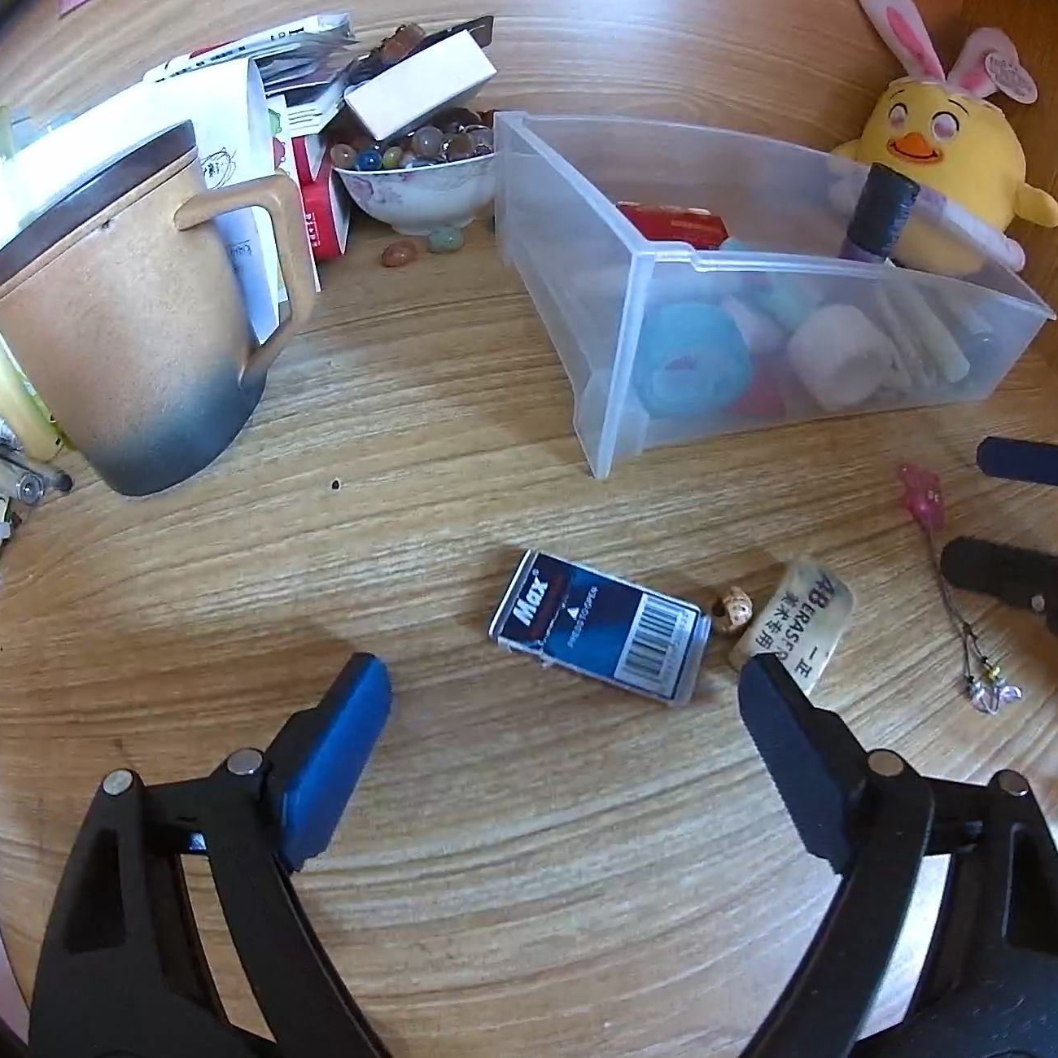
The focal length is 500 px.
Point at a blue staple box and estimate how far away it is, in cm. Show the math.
Position in the image: (601, 634)
Endpoints: (503, 595), (701, 660)
Span in the image = sqrt((701 - 503)^2 + (660 - 595)^2) = 208 px
Physical span ≈ 5.4 cm
Distance = focal length * physical span / span in the image = 500 * 5.4 / 208 = 13.0 cm
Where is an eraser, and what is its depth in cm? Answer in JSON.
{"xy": [797, 623], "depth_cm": 12.2}
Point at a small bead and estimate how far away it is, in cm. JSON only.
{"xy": [733, 607], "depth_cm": 12.8}
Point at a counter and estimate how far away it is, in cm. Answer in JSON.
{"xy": [483, 880], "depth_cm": 9.4}
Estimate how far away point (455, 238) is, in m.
0.23
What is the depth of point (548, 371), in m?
0.18
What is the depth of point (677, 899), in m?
0.09
